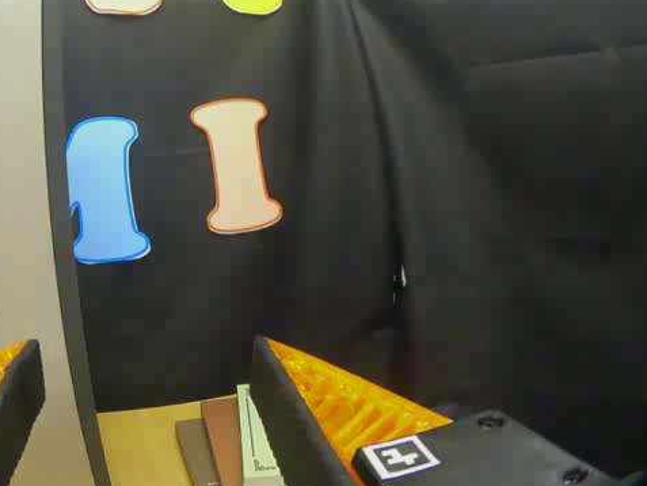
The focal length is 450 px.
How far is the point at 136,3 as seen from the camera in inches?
31.58

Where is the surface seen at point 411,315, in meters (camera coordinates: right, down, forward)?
(0.181, 0.161, 0.842)

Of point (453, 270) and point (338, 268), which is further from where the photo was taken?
point (338, 268)

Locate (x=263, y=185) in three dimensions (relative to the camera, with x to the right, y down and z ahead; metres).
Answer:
(-0.142, -0.155, 1.024)

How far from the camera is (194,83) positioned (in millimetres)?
922

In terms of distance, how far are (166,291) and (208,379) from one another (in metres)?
0.321

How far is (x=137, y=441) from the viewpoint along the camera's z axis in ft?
2.072

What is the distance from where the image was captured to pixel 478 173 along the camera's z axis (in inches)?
28.67

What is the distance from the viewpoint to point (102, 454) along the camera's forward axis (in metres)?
0.344

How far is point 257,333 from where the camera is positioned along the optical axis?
3.612 ft

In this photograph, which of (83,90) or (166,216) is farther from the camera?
(166,216)

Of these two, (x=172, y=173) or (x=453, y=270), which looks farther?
(x=172, y=173)

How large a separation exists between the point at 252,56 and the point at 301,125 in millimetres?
229

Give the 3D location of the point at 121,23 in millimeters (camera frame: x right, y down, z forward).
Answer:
(-434, -576, 800)

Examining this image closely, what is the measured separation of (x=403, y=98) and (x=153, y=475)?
33.52 inches

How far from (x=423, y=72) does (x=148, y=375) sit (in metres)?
0.981

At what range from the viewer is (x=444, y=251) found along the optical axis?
2.595 feet

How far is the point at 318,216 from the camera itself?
94.9 centimetres

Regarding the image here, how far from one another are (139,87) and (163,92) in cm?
6.0

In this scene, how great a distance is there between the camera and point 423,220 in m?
0.810

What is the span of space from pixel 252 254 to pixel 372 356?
0.414 meters
